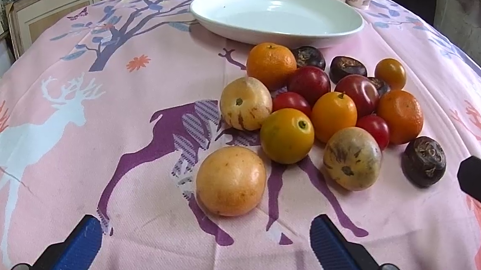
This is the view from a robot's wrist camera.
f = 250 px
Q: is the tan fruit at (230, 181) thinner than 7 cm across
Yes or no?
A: Yes.
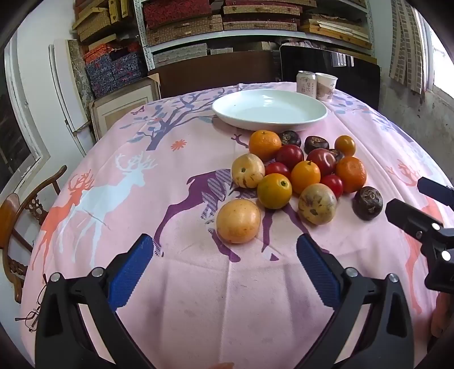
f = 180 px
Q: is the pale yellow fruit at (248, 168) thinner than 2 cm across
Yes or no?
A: No.
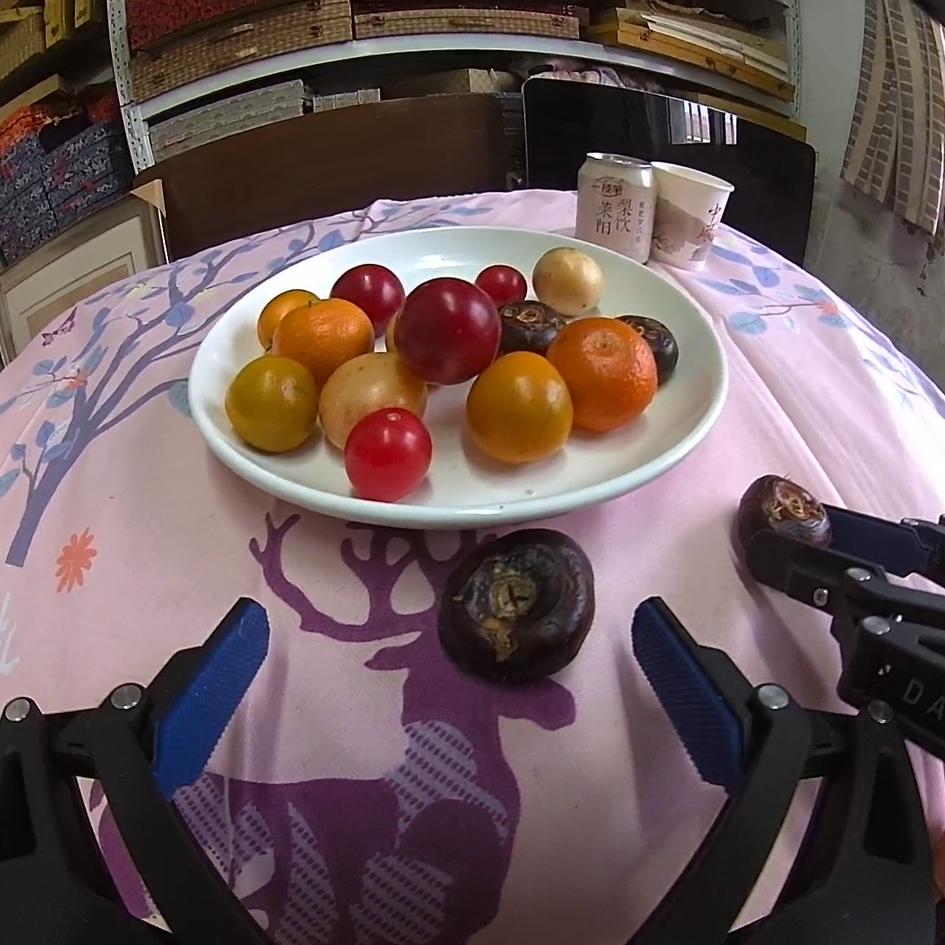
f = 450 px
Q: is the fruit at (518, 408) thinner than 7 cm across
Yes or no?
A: Yes.
